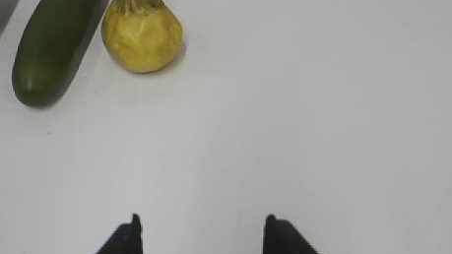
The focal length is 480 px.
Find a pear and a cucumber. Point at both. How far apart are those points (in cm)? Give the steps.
Pear: at (142, 33), depth ≈ 39.7 cm
Cucumber: at (63, 22), depth ≈ 42.1 cm
Offset in the image plane ≈ 7.3 cm
Depth offset = 42.1 − 39.7 = 2.4 cm
Straight-line distance = √(offset in the image plane² + depth offset²) = √(7.3² + 2.4²) = 7.7 cm
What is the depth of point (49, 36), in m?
0.408
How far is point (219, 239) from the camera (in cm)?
35.3
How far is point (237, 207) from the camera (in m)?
0.369
